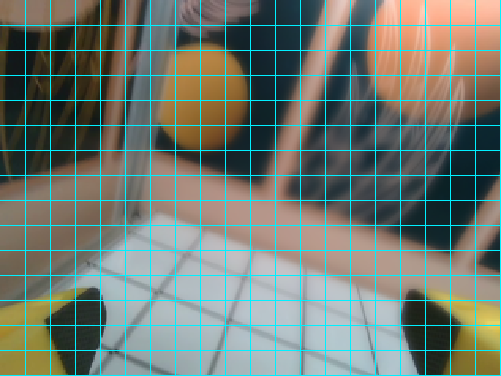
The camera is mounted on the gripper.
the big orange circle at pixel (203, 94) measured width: 15 centimeters.
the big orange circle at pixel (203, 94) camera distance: 53 centimeters.
